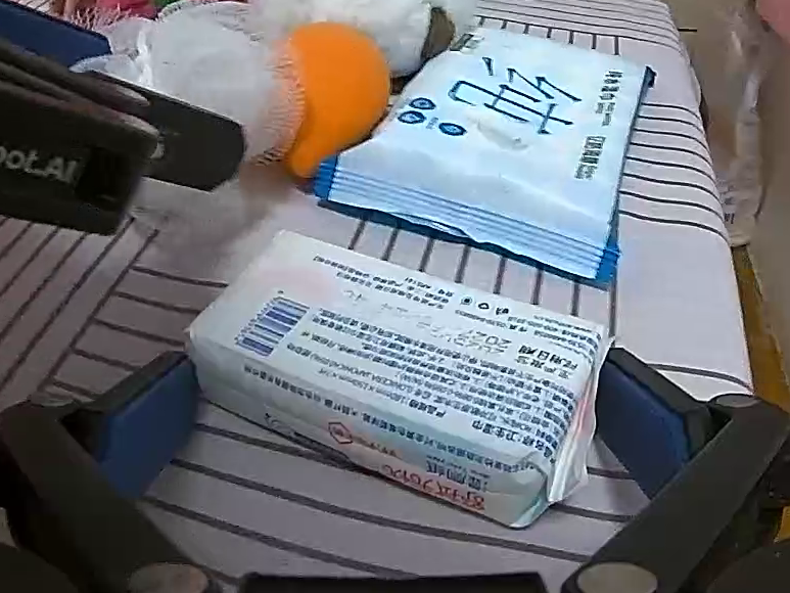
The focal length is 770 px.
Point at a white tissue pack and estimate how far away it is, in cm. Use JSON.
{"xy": [451, 390], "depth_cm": 12.5}
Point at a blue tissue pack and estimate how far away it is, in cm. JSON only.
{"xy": [502, 145], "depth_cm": 21.4}
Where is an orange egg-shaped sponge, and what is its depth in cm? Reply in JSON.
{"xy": [342, 72], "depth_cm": 22.3}
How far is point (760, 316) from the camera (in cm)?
109.6
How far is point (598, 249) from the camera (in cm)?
19.2
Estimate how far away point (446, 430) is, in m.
0.12
